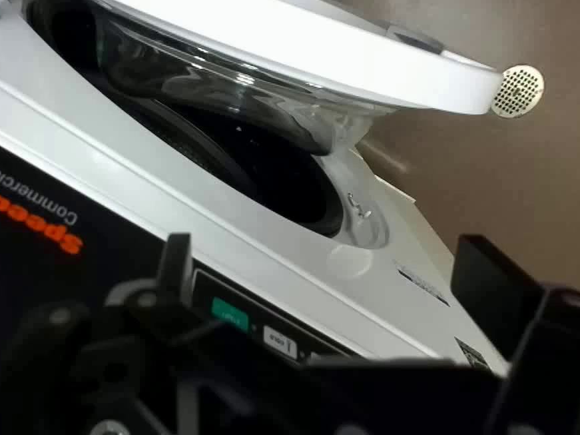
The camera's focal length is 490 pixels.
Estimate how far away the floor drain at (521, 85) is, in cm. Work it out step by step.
Physical span ≈ 12.7 cm
Edge pixels: (510, 117), (529, 66)
Apparent span = sqrt((529 - 510)^2 + (117 - 66)^2) = 54 px
Depth = focal length * physical span / apparent span = 490 * 12.7 / 54 = 115.2 cm
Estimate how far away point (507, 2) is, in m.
1.117
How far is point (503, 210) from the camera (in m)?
1.360
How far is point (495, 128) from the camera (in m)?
1.250
